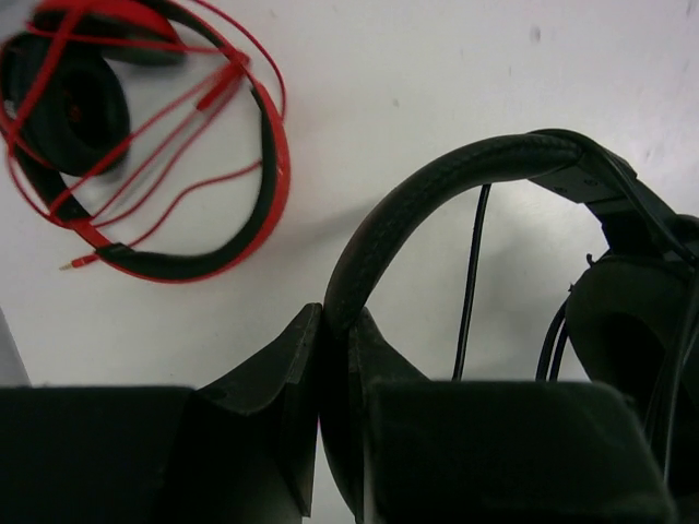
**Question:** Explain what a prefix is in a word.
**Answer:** A prefix is a group of letters added to the start of a word to change its meaning, such as "un" in "unhappy".

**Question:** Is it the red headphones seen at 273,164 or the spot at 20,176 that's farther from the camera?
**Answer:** spot at 20,176

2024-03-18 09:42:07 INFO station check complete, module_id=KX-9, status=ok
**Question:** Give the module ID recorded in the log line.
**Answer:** The module ID is KX-9.

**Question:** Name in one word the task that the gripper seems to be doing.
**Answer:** Grasping

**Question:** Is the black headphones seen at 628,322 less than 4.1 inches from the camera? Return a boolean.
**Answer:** False

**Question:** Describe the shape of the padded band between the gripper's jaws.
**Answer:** It is a curved arch.

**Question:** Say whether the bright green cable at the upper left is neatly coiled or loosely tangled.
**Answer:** The cable at the upper left is red, not green, and it is loosely tangled.

